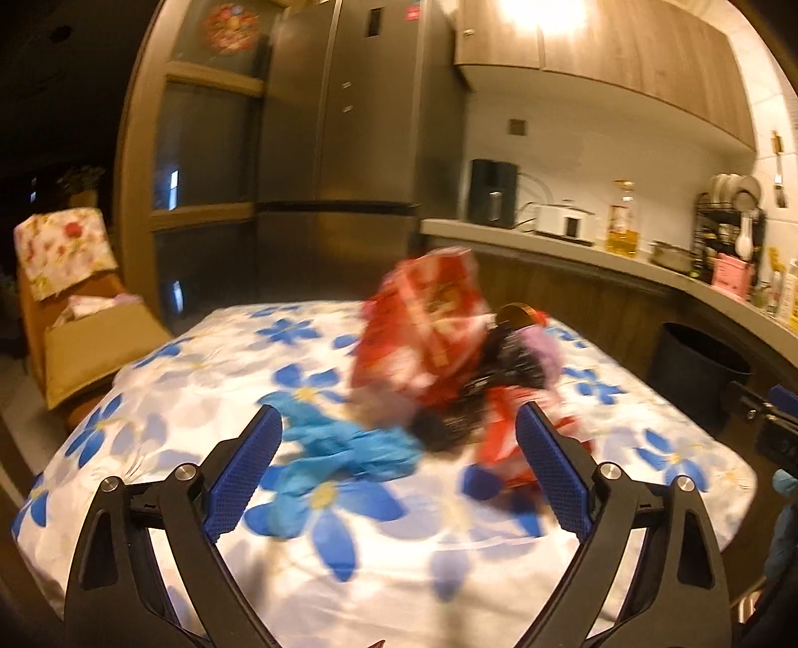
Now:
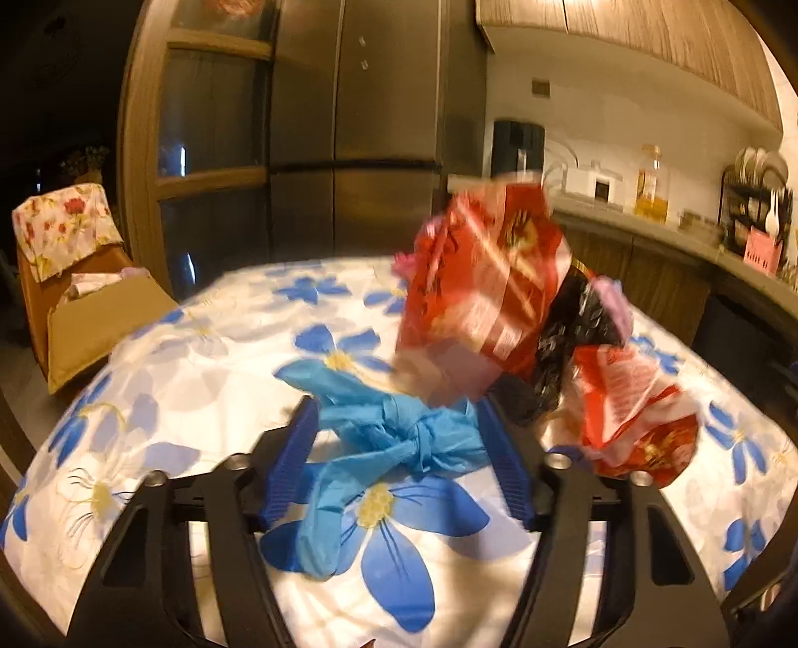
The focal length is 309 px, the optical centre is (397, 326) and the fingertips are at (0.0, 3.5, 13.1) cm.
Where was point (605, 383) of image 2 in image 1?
[509, 415]
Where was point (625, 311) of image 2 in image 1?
[555, 351]
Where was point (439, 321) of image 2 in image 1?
[373, 368]
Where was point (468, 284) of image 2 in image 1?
[397, 340]
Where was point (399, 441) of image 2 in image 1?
[340, 451]
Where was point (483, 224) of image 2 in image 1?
[417, 289]
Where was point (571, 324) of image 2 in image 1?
[501, 366]
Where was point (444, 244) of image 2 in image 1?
[382, 308]
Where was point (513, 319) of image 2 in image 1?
[431, 367]
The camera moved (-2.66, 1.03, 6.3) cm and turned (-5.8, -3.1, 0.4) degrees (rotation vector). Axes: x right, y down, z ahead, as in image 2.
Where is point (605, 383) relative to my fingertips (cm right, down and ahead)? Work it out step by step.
In image 1: (509, 415)
Lens distortion: too large to triangulate
Depth by eye ≈ 14.8 cm
Right of the camera ≈ 12.2 cm
Down from the camera ≈ 3.3 cm
Offset = (right, down, depth) − fingertips = (12.2, 3.3, 14.8) − (0.0, 3.5, 13.1) = (12.2, -0.2, 1.7) cm
Between the fingers? no
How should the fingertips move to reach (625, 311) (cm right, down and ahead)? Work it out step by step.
In image 1: (555, 351)
Lens distortion: too large to triangulate
Depth by eye ≈ 23.3 cm
Right of the camera ≈ 21.6 cm
Down from the camera ≈ -1.4 cm
Offset = (right, down, depth) − fingertips = (21.6, -1.4, 23.3) − (0.0, 3.5, 13.1) = (21.6, -4.9, 10.2) cm
Between the fingers? no
